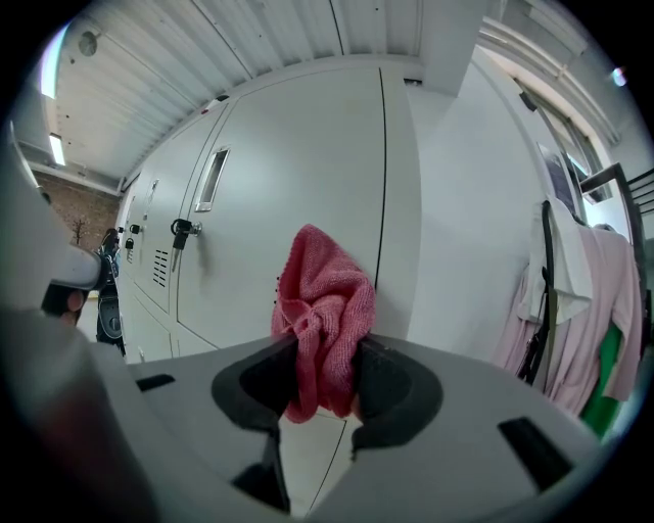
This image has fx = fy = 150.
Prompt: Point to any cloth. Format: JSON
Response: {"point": [325, 297]}

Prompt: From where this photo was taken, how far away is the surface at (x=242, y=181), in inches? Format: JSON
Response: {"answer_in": 6.3}

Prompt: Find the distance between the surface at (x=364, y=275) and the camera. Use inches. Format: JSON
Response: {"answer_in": 4.0}

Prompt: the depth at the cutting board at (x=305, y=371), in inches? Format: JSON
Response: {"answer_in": null}

